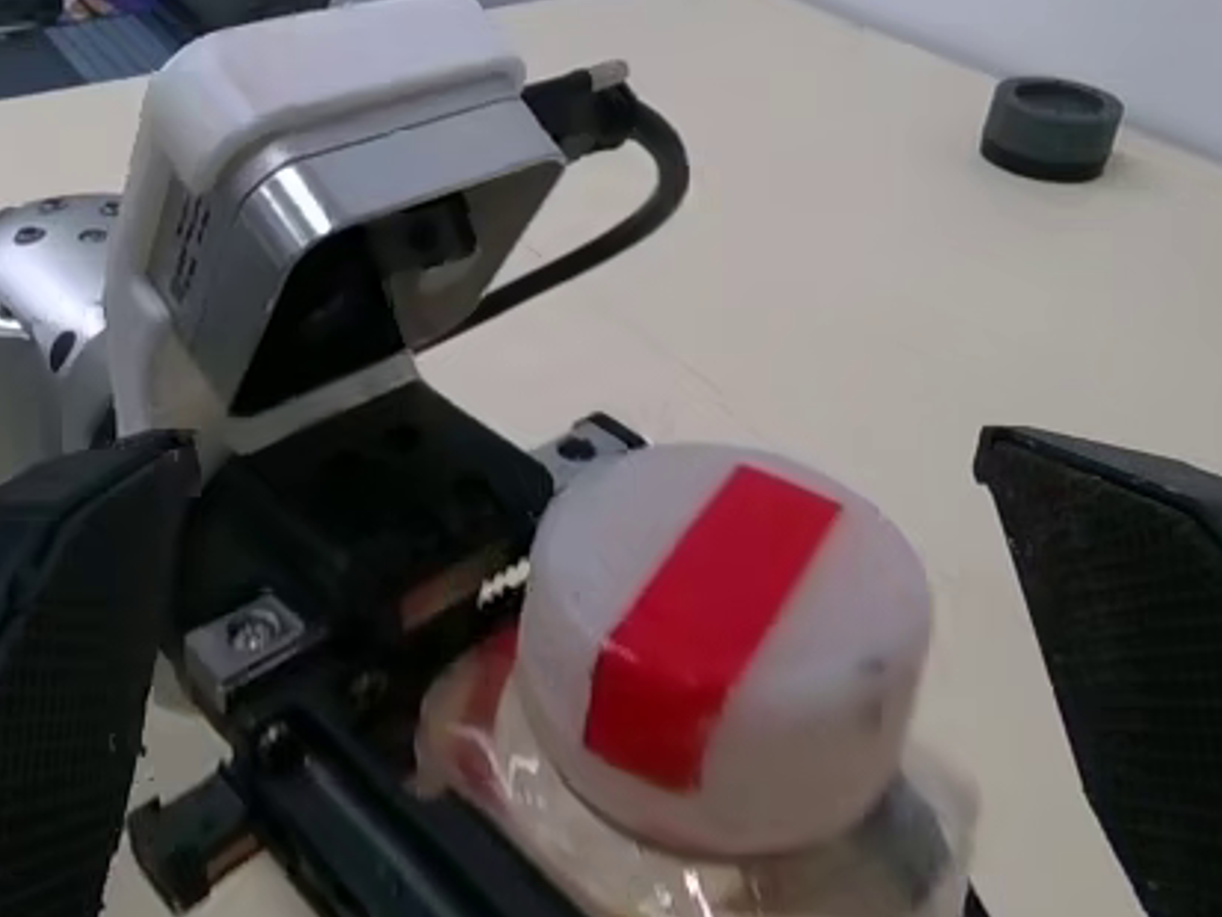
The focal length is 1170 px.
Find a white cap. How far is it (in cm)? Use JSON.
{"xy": [726, 634], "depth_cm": 9.9}
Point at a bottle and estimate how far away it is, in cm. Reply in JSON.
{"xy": [684, 723], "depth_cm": 9.8}
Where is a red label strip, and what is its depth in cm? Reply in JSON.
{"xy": [673, 664], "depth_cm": 9.8}
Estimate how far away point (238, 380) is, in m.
0.15
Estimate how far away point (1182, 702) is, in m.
0.07
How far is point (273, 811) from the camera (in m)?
0.14
